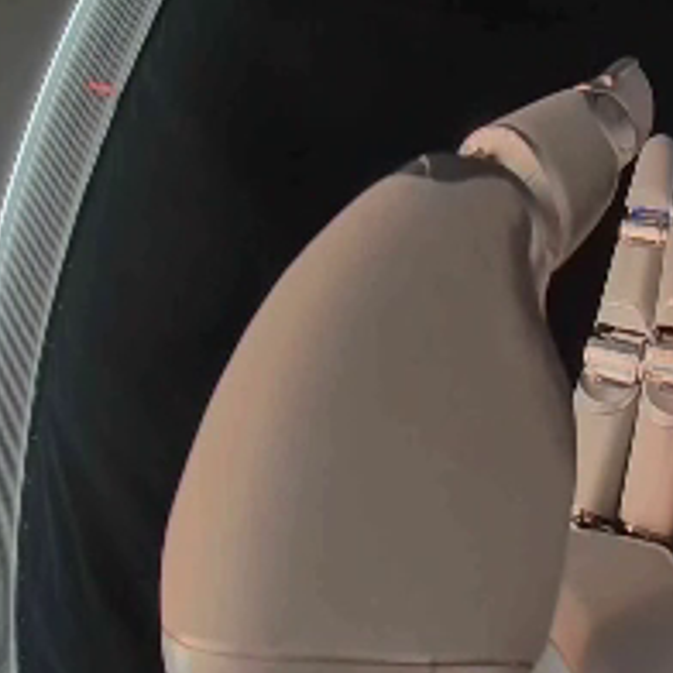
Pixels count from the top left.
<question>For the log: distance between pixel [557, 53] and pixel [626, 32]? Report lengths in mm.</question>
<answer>Roughly 111 mm.</answer>
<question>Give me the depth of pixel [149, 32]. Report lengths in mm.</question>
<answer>Roughly 1328 mm.</answer>
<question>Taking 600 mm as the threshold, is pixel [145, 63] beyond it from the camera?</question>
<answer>Yes.</answer>
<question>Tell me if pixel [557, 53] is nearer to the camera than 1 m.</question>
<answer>Yes.</answer>
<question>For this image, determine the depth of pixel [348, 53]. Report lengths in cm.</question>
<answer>Roughly 83.8 cm.</answer>
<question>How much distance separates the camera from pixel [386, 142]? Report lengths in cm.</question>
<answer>Roughly 76.9 cm.</answer>
